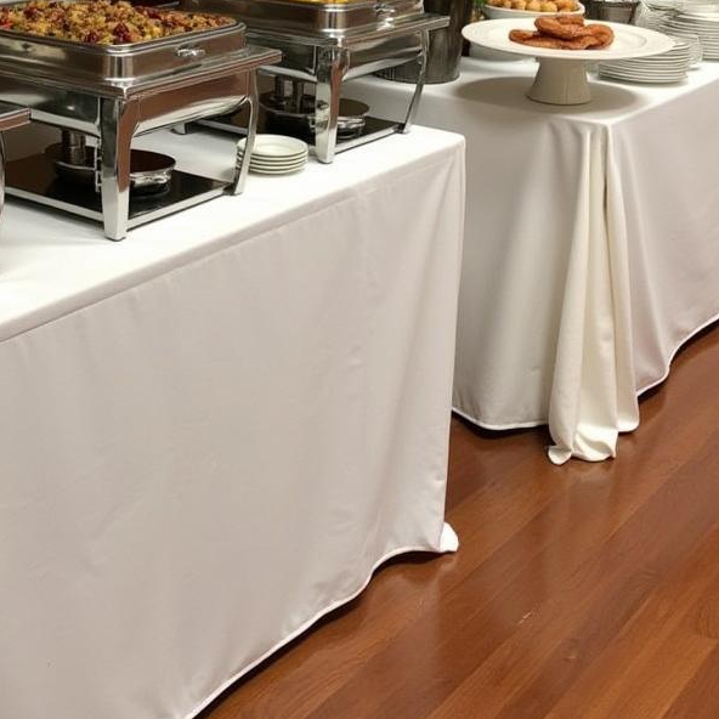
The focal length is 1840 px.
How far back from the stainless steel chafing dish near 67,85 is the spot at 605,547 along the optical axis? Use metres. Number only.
0.45

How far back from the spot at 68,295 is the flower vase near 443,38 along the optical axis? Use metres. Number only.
0.99

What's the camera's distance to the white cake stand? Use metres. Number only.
2.98

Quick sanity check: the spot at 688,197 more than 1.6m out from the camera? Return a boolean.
True

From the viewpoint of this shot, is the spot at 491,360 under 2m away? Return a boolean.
False

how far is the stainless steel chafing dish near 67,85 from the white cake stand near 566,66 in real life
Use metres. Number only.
1.02

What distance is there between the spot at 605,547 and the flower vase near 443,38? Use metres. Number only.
0.89

